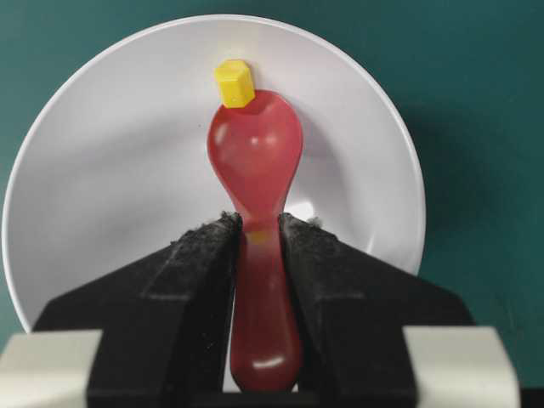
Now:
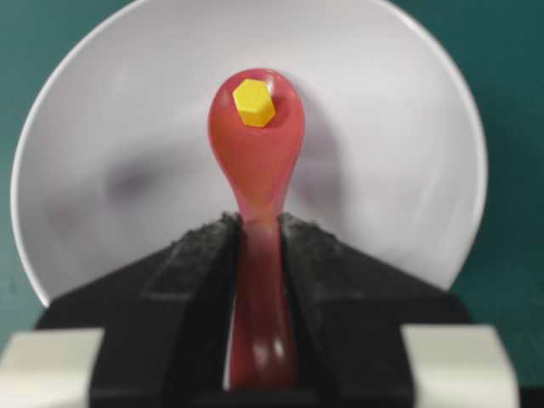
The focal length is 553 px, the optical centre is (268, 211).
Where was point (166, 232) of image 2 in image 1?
[153, 243]
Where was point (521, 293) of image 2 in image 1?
[477, 302]
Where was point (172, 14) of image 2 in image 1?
[155, 50]
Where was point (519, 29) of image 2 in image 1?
[488, 50]
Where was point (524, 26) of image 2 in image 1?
[493, 47]
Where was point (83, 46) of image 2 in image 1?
[73, 82]
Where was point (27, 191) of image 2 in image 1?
[25, 213]
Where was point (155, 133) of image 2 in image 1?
[143, 152]
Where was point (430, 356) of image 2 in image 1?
on the gripper
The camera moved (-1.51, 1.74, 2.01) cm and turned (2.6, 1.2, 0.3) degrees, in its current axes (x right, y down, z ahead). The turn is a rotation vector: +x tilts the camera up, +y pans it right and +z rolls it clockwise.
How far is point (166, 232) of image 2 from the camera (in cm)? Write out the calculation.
In image 1: (153, 243)
Lens distortion: small
Without the rotation = (153, 243) rotated by (-2.6, -1.2, -0.3) degrees = (141, 269)
Parallax in y = 269 − 232 = 37 px
Pixels from centre = 269 − 211 = 58 px
Depth = (focal length × move down − pixels from centre × move ahead) / parallax = (553 × 1.74 − 58 × 2.01) / 37 = (962.22 − 116.58) / 37 = 845.64 / 37 = 22.9 cm
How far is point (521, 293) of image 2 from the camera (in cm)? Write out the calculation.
In image 1: (477, 302)
Lens distortion: small
Without the rotation = (477, 302) rotated by (-2.6, -1.2, -0.3) degrees = (466, 326)
Parallax in x = 466 − 521 = -55 px
Pixels from centre = 466 − 268 = 198 px
Depth = (focal length × move right − pixels from centre × move ahead) / parallax = (553 × (-1.51) − 198 × 2.01) / (-55) = (-835.03 − 397.98) / (-55) = -1233.01 / (-55) = 22.4 cm
